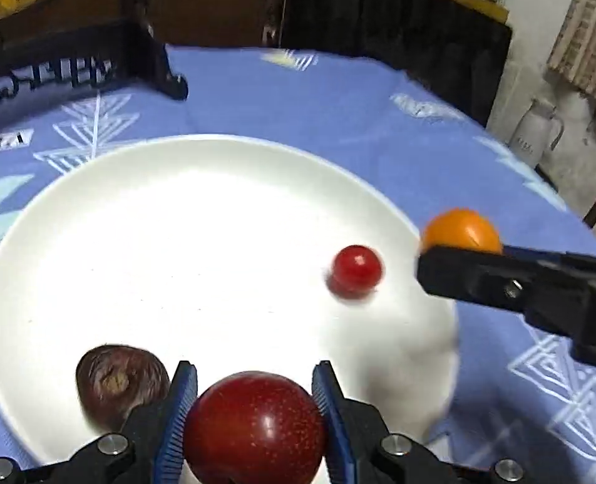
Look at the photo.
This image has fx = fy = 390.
Q1. Give the depth of point (94, 481) relative to the camera. Answer in a sentence.
A1. Point (94, 481) appears at a camera distance of 5.6 centimeters.

Q2. For this image, is point (354, 288) less than 54 centimeters away from the camera? (yes/no)
A2. yes

Q3. How far is point (60, 379) from me, looking through this camera? Answer in a sentence.
A3. Measured from the camera, point (60, 379) is 15.0 centimeters away.

Q4. How much larger is the depth of point (513, 33) than that of point (183, 190)? Answer in a sentence.
A4. Relative to point (183, 190), point (513, 33) is further back by 105.4 centimeters.

Q5. distance point (183, 190) and point (94, 481)
Answer in a sentence.
A5. A straight line from point (183, 190) to point (94, 481) would be 22.6 centimeters long.

Q6. Estimate the distance that separates point (127, 161) and point (86, 79). Answer in a sentence.
A6. Between point (127, 161) and point (86, 79), the distance is 22.6 centimeters.

Q7. What distance is point (127, 161) from the camera at? Answer in a sentence.
A7. The camera is separated from point (127, 161) by 24.6 centimeters.

